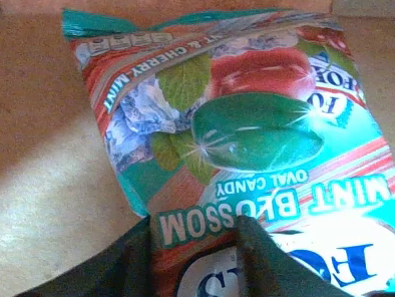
Q: Along the optical axis, what's the offset from the spot at pixel (x=99, y=285) to the spot at pixel (x=112, y=68)?
Options: 0.03 m | 0.16 m | 0.07 m | 0.34 m
A: 0.07 m
Q: How much distance separates the camera from the teal mint candy packet at (x=258, y=122)?
Options: 0.03 m | 0.08 m | 0.05 m | 0.14 m
A: 0.14 m
Q: distance from camera to the spot at pixel (x=296, y=174)?
Options: 0.13 m | 0.08 m | 0.40 m | 0.23 m
A: 0.13 m
Q: How far does the spot at pixel (x=131, y=171) lie from the point of view of this shot?
Options: 0.09 m | 0.07 m | 0.14 m | 0.20 m
A: 0.14 m
Q: I want to know how far the spot at pixel (x=78, y=56) is from the camera.
Options: 0.26 m | 0.16 m | 0.65 m | 0.41 m
A: 0.16 m
Q: Quick check: how far is the teal mint candy packet at (x=258, y=122) from the spot at pixel (x=112, y=68)?
Options: 0.11 m | 0.06 m
A: 0.06 m
Q: Estimate how far from the lens the spot at pixel (x=230, y=92) is.
Options: 0.22 m | 0.15 m
A: 0.15 m
Q: Say the depth of the spot at pixel (x=168, y=157).
Options: 0.14 m | 0.23 m
A: 0.14 m
